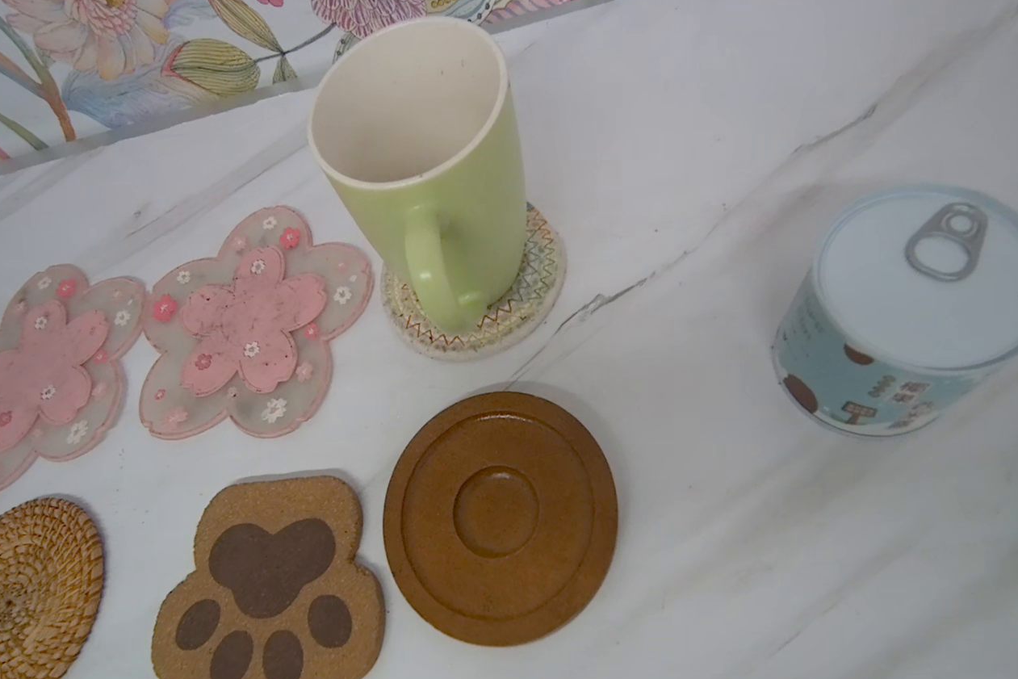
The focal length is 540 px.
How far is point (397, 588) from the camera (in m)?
0.255
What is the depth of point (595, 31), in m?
0.357
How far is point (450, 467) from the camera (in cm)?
26.1
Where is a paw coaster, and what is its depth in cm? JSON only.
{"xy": [269, 627], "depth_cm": 25.5}
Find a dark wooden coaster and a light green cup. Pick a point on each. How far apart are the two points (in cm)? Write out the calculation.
Dark wooden coaster: at (500, 500), depth ~ 25.3 cm
Light green cup: at (414, 129), depth ~ 24.8 cm
Offset in the image plane ~ 16.4 cm
Depth offset = 25.3 - 24.8 = 0.5 cm
Total distance = sqrt(offset in the image plane**2 + depth offset**2) = sqrt(16.4**2 + 0.5**2) = 16.4 cm
